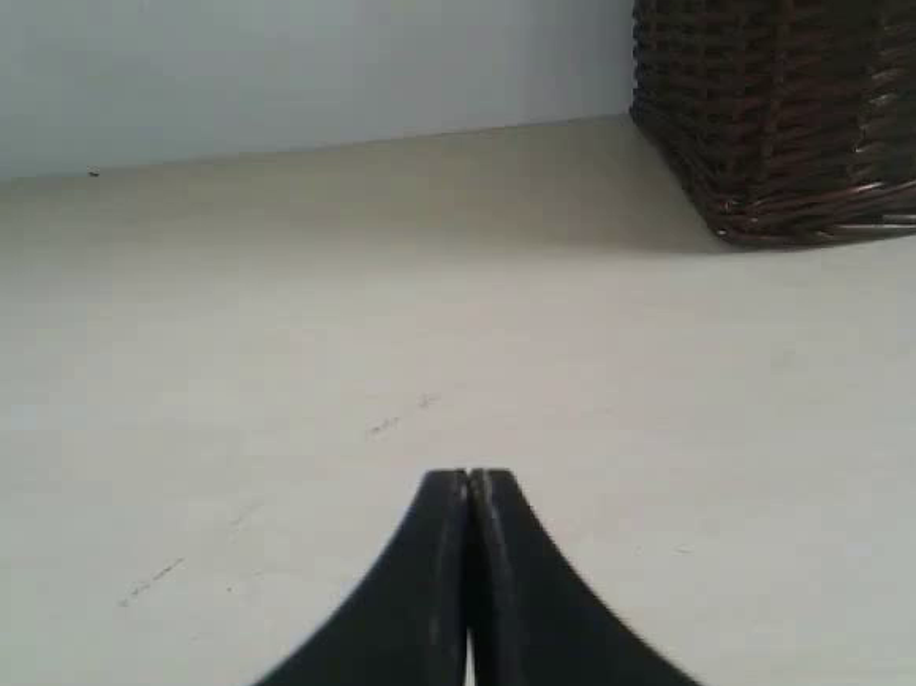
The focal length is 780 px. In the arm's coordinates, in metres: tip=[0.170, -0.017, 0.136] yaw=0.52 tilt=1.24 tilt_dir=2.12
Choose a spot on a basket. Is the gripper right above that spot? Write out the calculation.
Basket: at (815, 103)
Where the gripper would land: below the image
Error right in the image ≈ 0.176 m
Error up in the image ≈ 0.317 m
Image right, in the arm's axes = (cos(yaw), sin(yaw)) = (cos(0.52), sin(0.52)) = (0.868, 0.497)
Image up, in the arm's axes = (-sin(yaw), cos(yaw)) = (-0.497, 0.868)
Move = error right × image right + error up × image up = 0.176 × (0.868, 0.497) + 0.317 × (-0.497, 0.868) = (-0.005, 0.363) m
Goal = tip + move = (0.170, -0.017) + (-0.005, 0.363) = (0.165, 0.346) m
Distance to move = √((-0.005)² + 0.363²) = 0.363 m
Lined up (within 0.02 m)? 0.363 ≥ 0.02, so no
